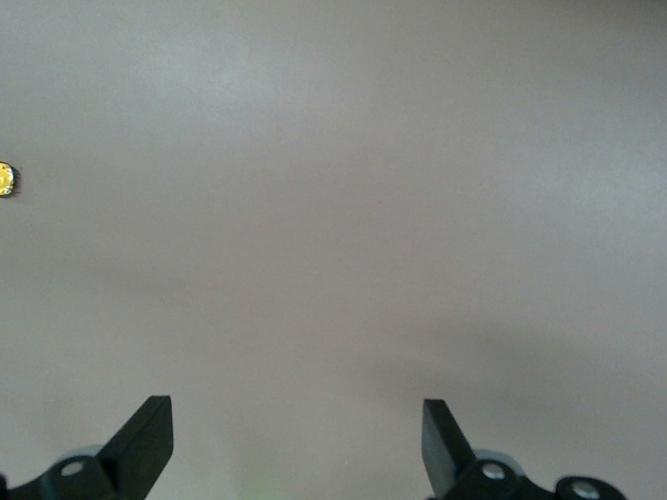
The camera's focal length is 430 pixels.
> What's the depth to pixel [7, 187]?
573 mm.
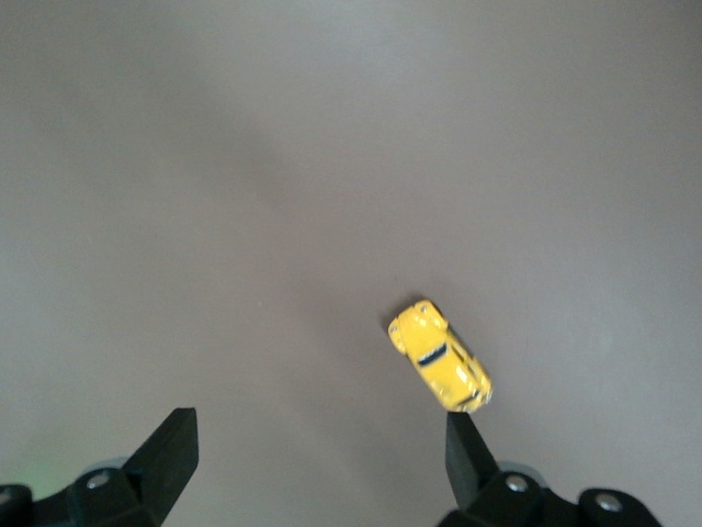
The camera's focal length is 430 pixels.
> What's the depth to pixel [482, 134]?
337 mm.
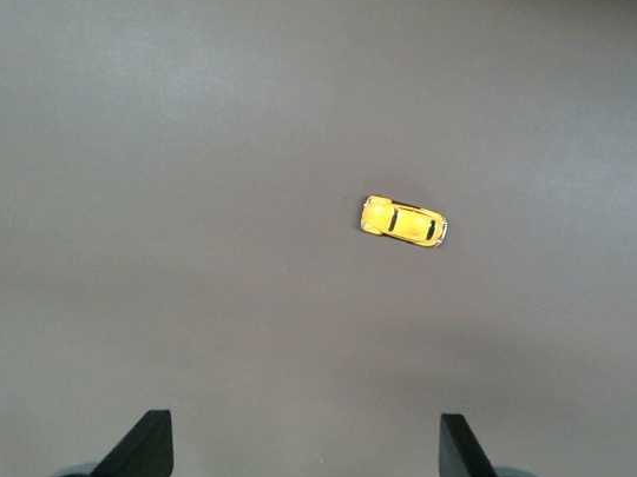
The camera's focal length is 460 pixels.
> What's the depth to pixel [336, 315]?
621 mm.
